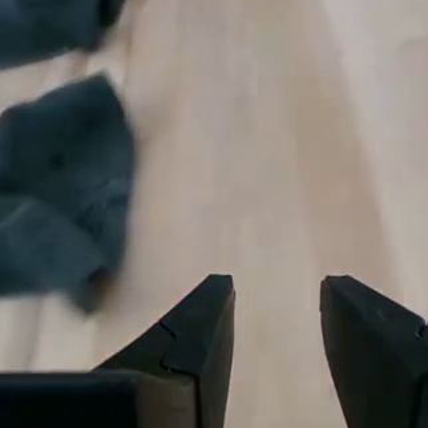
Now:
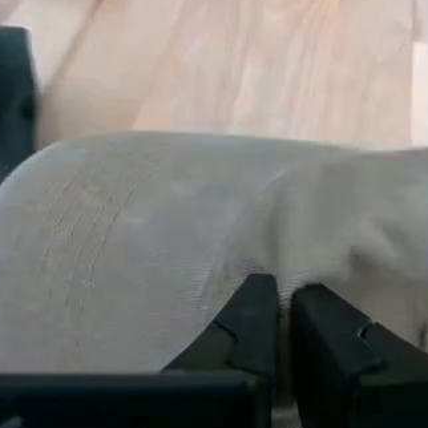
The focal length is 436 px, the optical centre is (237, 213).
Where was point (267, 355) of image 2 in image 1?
on the gripper
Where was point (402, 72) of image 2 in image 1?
[319, 7]
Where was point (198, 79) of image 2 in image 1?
[201, 64]
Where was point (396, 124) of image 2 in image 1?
[323, 36]
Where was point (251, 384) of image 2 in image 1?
on the gripper
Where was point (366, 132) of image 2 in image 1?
[306, 48]
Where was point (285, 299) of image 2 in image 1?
on the gripper
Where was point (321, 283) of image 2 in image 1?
on the gripper
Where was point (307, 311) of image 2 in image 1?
on the gripper
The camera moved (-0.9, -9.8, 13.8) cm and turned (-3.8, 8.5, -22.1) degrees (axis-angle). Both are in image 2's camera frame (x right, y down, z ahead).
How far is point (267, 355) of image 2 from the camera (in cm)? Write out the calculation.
Same point in image 1: it moves with the camera, so can't triangulate
Depth by eye ≈ 6.5 cm
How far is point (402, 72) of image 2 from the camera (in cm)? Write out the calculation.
Same point in image 1: (319, 7)
Lens distortion: small
Without the rotation = (319, 7) rotated by (3.8, -8.5, 22.1) degrees = (333, 12)
Shift in x = 333 − 402 = -69 px
Pixels from centre = 333 − 237 = 96 px
Depth = (focal length × move right − pixels from centre × move ahead) ÷ shift = (436 × (-0.9) − 96 × 13.8) ÷ (-69) = (-392.4 − 1324.8) ÷ (-69) = -1717.2 ÷ (-69) = 24.9 cm
